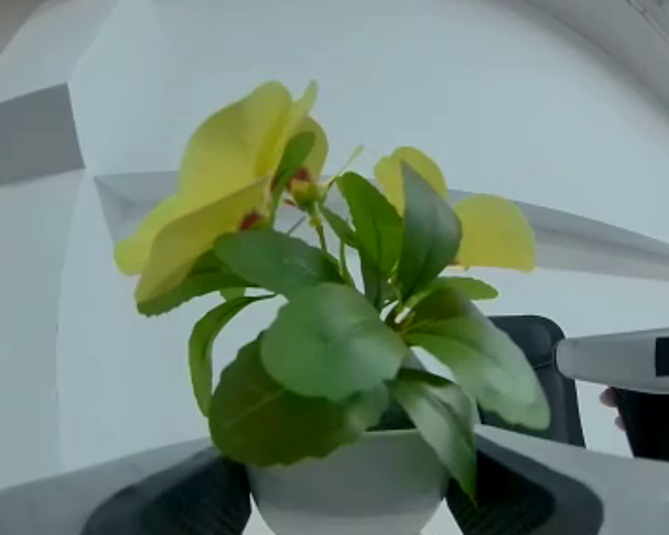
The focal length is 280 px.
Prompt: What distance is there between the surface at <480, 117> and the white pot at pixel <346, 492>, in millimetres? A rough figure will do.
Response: 1019mm

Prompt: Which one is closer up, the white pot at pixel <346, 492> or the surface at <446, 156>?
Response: the white pot at pixel <346, 492>

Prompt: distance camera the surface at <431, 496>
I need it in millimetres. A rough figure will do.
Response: 63mm

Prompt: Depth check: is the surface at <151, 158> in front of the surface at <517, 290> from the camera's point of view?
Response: yes

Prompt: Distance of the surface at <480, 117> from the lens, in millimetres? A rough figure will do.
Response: 794mm

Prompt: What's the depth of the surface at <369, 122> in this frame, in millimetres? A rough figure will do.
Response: 708mm

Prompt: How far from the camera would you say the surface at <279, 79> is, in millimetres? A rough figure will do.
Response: 700mm

